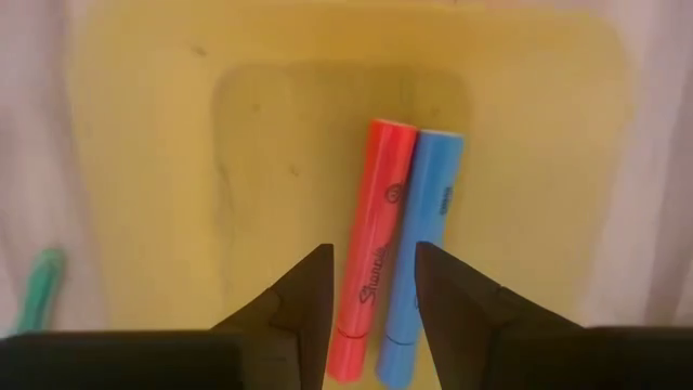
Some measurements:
**Can you see the red marker? Return a boolean.**
true

**Let me know the depth of the point at (x=232, y=142). Reply in plain English.**
Somewhere near 14.9 cm.

**What's the 3D distance the blue marker at (x=426, y=200) to the point at (x=180, y=244)? Reply in plain English. (Use "n/a" if it's out of view.)**
It comes to 11.3 cm.

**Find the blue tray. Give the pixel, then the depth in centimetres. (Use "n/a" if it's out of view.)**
n/a

